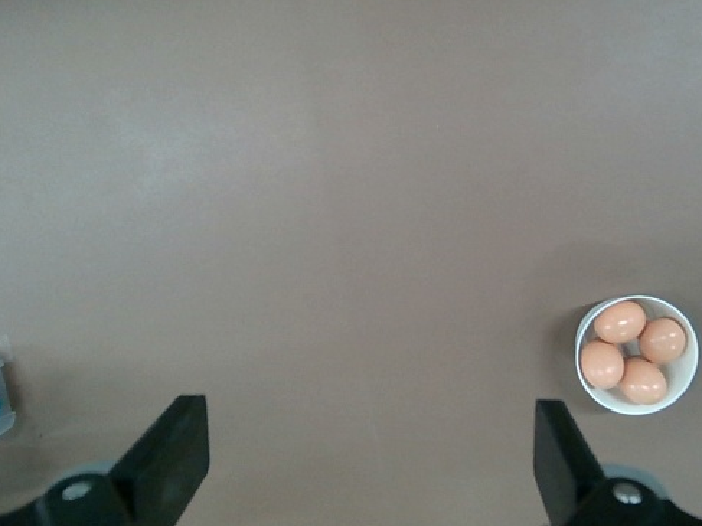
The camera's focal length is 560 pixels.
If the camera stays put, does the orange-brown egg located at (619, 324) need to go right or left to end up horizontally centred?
left

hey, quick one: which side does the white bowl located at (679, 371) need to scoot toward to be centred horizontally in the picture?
left

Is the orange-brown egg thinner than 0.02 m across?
no

